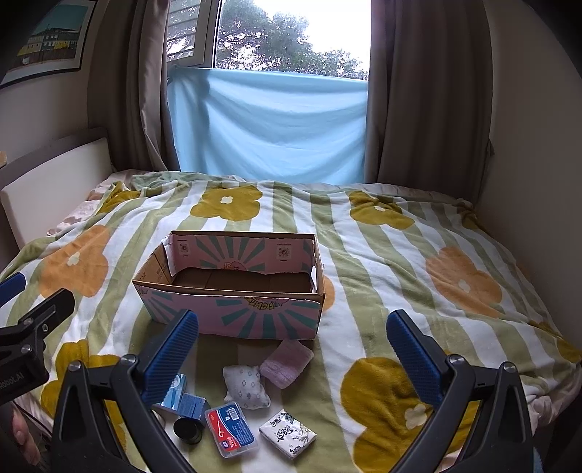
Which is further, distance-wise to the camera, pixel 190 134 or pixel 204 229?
pixel 190 134

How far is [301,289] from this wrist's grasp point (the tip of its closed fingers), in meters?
0.317

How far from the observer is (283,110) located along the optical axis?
0.991 meters

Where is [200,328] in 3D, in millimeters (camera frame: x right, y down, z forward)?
(-155, 136, 342)

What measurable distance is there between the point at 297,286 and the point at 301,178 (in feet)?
2.902

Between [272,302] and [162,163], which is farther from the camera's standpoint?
[162,163]

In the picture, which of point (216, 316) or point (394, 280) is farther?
point (394, 280)

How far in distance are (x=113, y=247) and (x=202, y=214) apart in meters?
0.309

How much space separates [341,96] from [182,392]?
1.279 m

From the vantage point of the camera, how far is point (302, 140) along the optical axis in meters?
1.081

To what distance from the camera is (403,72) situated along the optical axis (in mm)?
674

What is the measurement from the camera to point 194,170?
1.147m

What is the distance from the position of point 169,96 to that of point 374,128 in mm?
1097

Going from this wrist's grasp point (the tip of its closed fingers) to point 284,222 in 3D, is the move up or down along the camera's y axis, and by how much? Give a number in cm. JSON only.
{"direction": "up", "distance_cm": 11.6}

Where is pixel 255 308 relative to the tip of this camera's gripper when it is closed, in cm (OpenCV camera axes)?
(-5.2, 4.9, 18.0)

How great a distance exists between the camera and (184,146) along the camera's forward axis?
1.069 m

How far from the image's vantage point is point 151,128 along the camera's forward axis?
82.2 cm

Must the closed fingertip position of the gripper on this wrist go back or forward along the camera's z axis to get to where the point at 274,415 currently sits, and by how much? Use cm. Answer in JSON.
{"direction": "forward", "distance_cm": 10.9}

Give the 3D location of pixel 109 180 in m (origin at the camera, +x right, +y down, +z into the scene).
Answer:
(-0.836, -0.313, 0.738)

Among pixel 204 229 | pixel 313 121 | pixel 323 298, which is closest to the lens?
pixel 323 298

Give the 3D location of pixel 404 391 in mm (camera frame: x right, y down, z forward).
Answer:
(175, 220, 259)

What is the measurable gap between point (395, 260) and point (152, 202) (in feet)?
2.593

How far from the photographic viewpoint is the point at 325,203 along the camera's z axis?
32.14 inches

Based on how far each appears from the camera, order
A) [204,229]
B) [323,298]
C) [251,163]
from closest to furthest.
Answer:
[323,298], [204,229], [251,163]

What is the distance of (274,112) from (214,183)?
0.503m

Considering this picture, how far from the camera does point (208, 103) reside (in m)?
0.950

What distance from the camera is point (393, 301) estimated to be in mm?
419
